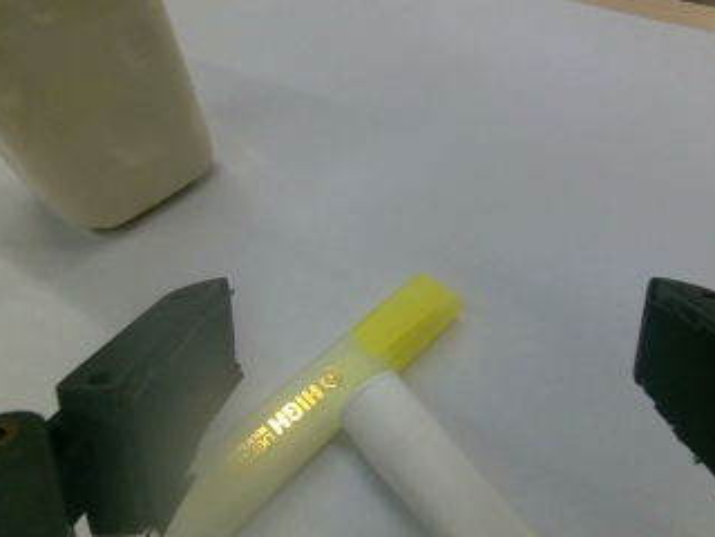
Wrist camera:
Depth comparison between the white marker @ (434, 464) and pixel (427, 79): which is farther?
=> pixel (427, 79)
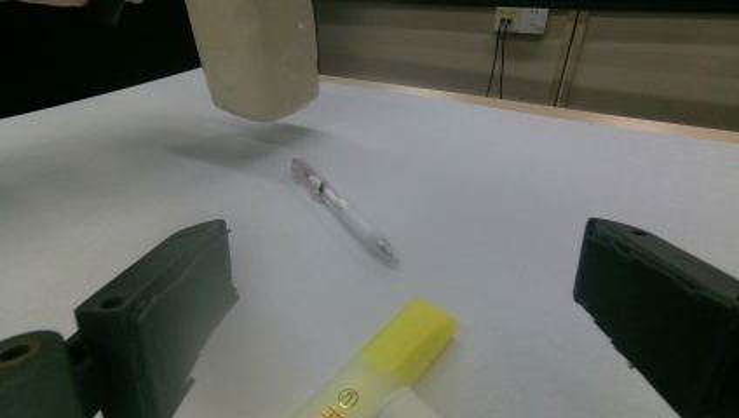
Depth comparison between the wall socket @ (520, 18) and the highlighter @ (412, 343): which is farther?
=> wall socket
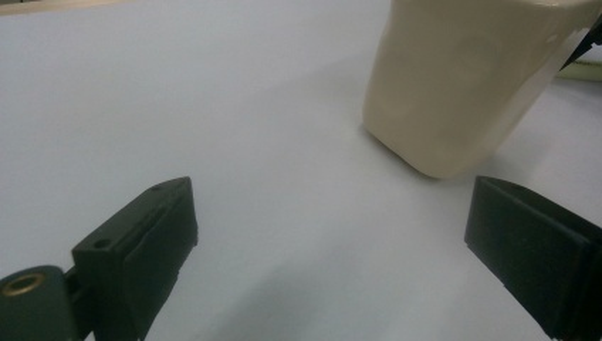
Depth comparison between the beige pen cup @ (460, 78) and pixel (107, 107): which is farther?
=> pixel (107, 107)
